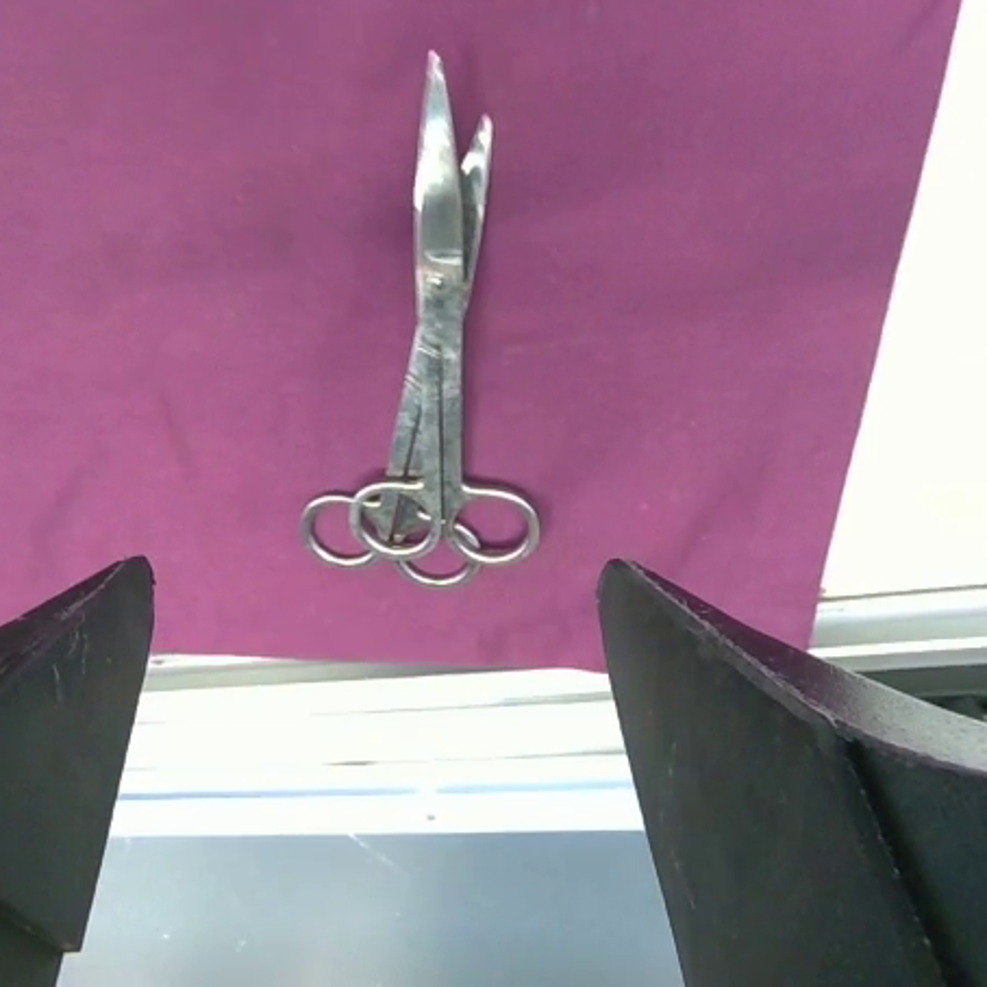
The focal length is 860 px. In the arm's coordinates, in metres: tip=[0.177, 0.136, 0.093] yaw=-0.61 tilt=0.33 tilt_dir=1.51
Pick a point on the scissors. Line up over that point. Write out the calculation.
Scissors: at (405, 514)
Spot straight below the gripper: (434, 372)
Error right in the picture ≈ -0.006 m
Error up in the picture ≈ -0.048 m
Picture right, in the arm's axes = (cos(yaw), sin(yaw)) = (cos(-0.61), sin(-0.61)) = (0.820, -0.573)
Picture up, in the arm's axes = (-sin(yaw), cos(yaw)) = (0.573, 0.820)
Move = error right * picture right + error up * picture up = -0.006 * (0.820, -0.573) + (-0.048) * (0.573, 0.820) = (-0.032, -0.036) m
New position = tip + move = (0.177, 0.136) + (-0.032, -0.036) = (0.145, 0.100) m
Length of the move = sqrt((-0.032)^2 + (-0.036)^2) = 0.048 m
Lined up before moving (within 0.02 m)? 0.048 >= 0.02, so no
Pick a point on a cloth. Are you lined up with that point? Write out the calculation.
Cloth: at (111, 172)
Spot straight below the gripper: (434, 372)
Error right in the picture ≈ -0.077 m
Error up in the picture ≈ 0.046 m
Picture right, in the arm's axes = (cos(yaw), sin(yaw)) = (cos(-0.61), sin(-0.61)) = (0.820, -0.573)
Picture up, in the arm's axes = (-sin(yaw), cos(yaw)) = (0.573, 0.820)
Move = error right * picture right + error up * picture up = -0.077 * (0.820, -0.573) + 0.046 * (0.573, 0.820) = (-0.037, 0.082) m
New position = tip + move = (0.177, 0.136) + (-0.037, 0.082) = (0.140, 0.218) m
Length of the move = sqrt((-0.037)^2 + 0.082^2) = 0.090 m
Lined up (within 0.02 m)? 0.090 >= 0.02, so no
